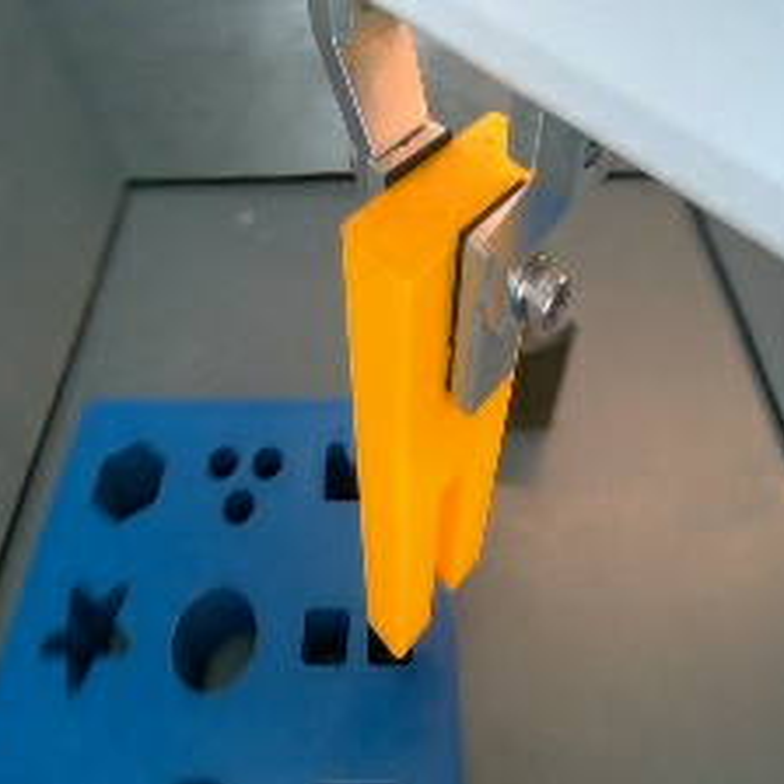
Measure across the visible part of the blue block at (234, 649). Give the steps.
True size ≈ 22.6 cm
Edges: (5, 649), (453, 649)
Apparent size = 453 - 5 = 448 px
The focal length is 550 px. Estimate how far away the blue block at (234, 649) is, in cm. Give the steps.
Distance from the camera = focal length × true size / apparent size = 550 × 22.6 / 448 = 27.7 cm
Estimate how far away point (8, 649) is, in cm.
27.4
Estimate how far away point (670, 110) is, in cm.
6.2
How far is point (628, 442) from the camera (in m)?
0.393
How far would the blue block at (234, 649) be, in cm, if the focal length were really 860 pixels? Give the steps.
Distance from the camera = focal length × true size / apparent size = 860 × 22.6 / 448 = 43.4 cm
